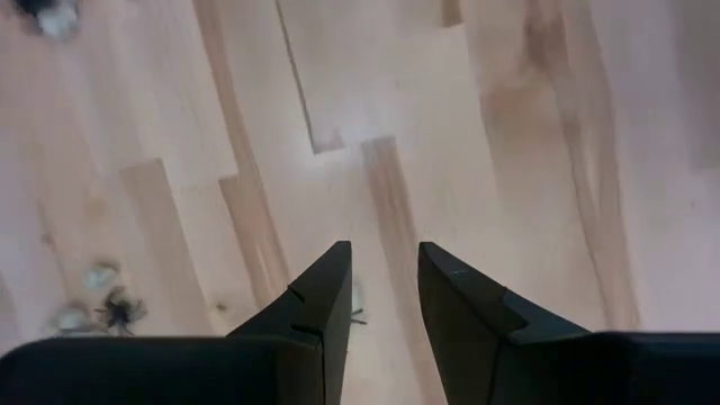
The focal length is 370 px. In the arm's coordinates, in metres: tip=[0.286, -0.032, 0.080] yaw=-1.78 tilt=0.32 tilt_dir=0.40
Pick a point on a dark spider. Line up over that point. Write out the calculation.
Dark spider: pixel (120, 311)
Where the gripper would land: (408, 219)
Offset right in the picture ≈ -0.174 m
Offset up in the picture ≈ -0.061 m
Picture right, in the arm's axes = (cos(yaw), sin(yaw)) = (cos(-1.78), sin(-1.78)) = (-0.208, -0.978)
Picture up, in the arm's axes = (-sin(yaw), cos(yaw)) = (0.978, -0.208)
Move = offset right × picture right + offset up × picture up = -0.174 × (-0.208, -0.978) + (-0.061) × (0.978, -0.208) = (-0.023, 0.183) m
New position = tip + move = (0.286, -0.032) + (-0.023, 0.183) = (0.263, 0.151) m
Length of the move = √((-0.023)² + 0.183²) = 0.184 m
Lined up before moving (within 0.02 m)? 0.184 ≥ 0.02, so no
